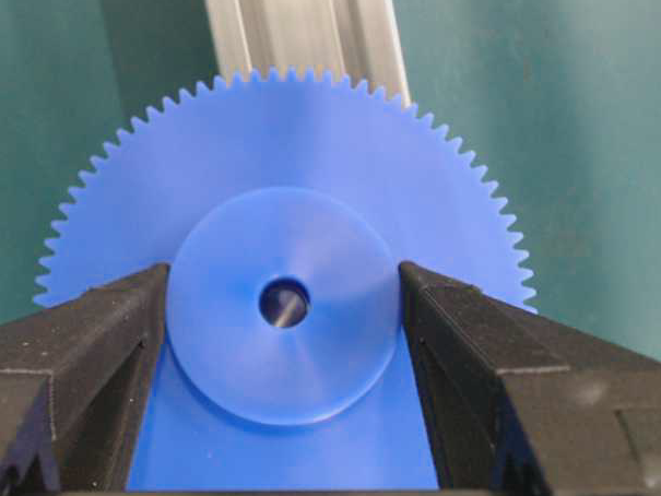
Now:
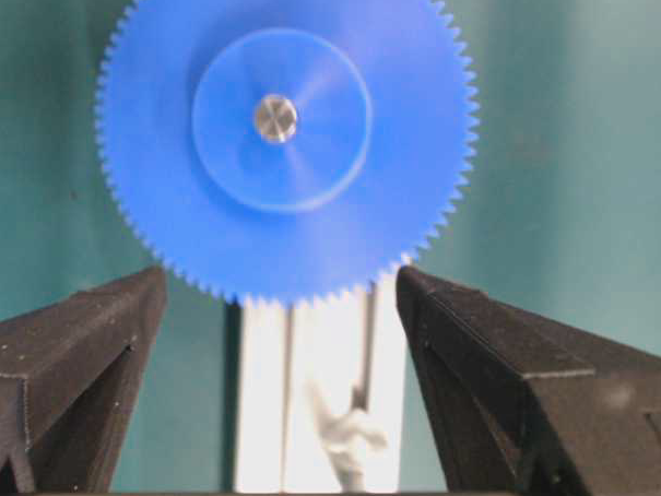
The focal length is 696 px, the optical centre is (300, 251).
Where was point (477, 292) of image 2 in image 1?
on the gripper
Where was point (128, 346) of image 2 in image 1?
on the gripper
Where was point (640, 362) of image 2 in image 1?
on the gripper
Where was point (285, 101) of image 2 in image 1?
moved
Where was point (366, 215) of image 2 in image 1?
hidden
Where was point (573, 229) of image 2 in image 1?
out of view
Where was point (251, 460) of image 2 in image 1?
out of view
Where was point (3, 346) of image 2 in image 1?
on the gripper
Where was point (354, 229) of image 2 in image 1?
hidden
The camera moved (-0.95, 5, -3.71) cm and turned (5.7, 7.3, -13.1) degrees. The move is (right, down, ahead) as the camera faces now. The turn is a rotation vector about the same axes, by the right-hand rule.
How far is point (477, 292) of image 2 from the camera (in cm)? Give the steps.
In image 1: it moves with the camera, so can't triangulate
Estimated depth ≈ 13.8 cm
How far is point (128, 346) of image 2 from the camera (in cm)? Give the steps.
In image 1: it moves with the camera, so can't triangulate
Estimated depth ≈ 14.2 cm
